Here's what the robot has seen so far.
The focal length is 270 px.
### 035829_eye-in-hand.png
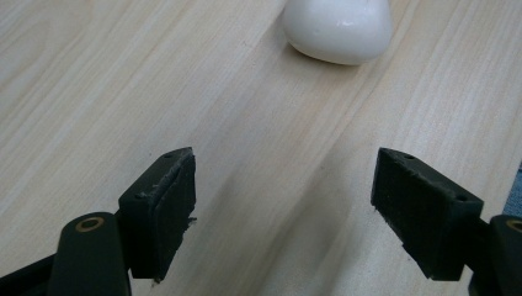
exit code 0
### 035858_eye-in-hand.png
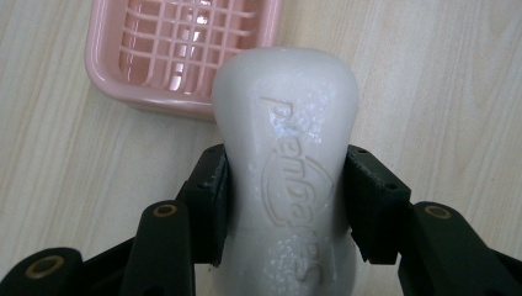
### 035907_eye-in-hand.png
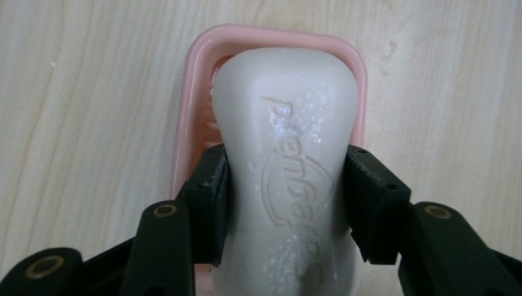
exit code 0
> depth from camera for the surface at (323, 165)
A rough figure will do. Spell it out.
Eighty millimetres.
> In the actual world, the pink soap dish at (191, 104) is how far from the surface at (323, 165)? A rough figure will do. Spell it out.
Seventy millimetres.
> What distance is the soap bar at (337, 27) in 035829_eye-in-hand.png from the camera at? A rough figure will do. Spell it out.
One hundred seventeen millimetres.
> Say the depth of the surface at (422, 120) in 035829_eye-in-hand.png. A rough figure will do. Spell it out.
One hundred thirty-six millimetres.
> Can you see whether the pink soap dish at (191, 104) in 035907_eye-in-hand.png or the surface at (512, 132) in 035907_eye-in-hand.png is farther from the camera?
The surface at (512, 132) in 035907_eye-in-hand.png.
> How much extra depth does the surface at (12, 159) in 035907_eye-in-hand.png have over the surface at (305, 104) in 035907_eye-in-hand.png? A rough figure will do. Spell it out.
Sixty-nine millimetres.
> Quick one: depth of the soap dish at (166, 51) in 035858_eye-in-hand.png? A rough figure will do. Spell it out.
One hundred thirty-eight millimetres.
